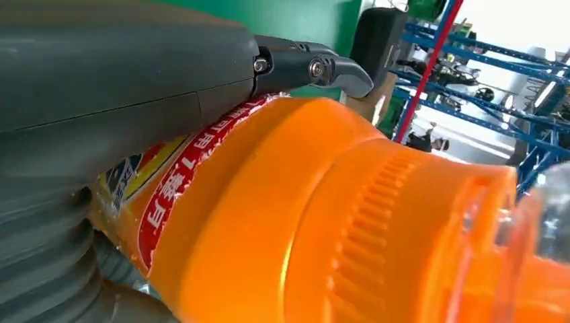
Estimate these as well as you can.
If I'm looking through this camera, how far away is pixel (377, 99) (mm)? 886 mm.
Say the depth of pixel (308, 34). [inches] 23 in.
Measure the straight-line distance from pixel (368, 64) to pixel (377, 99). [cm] 12 cm.
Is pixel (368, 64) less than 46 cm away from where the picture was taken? Nope.
